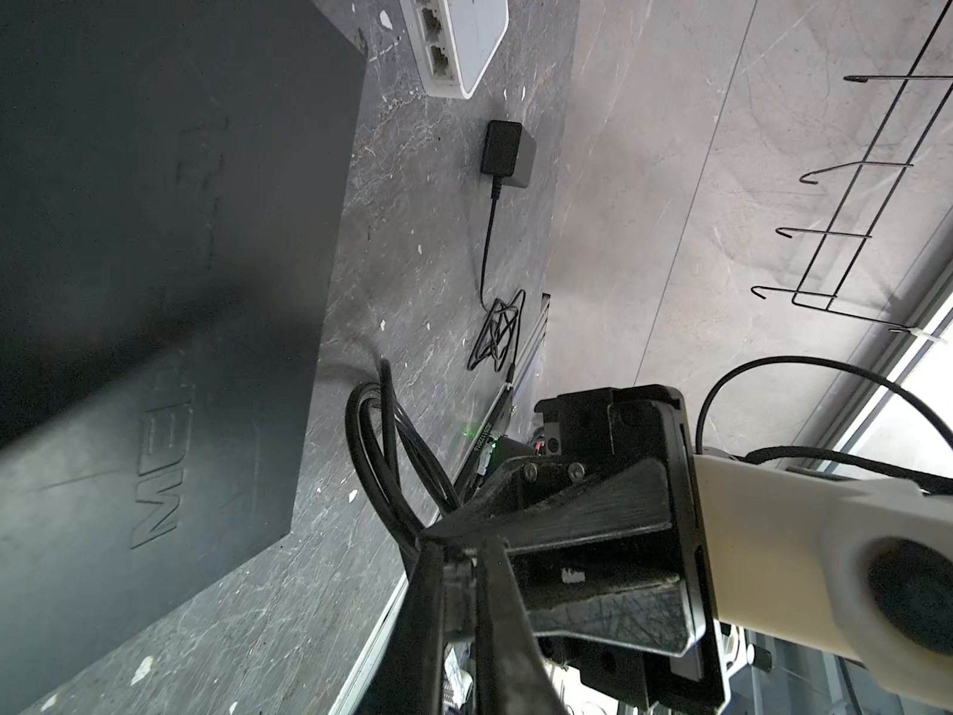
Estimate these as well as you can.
1. Toward the white switch at (x=473, y=43): does the plug at (x=507, y=154) go closer to the camera or farther from the camera?
[a] closer [b] farther
a
2. Can you confirm whether the plug at (x=507, y=154) is to the right of the gripper?
[a] No [b] Yes
b
3. For the plug at (x=507, y=154) to reach the white switch at (x=473, y=43), which vertical direction in the image does it need to move?
[a] down [b] up
b
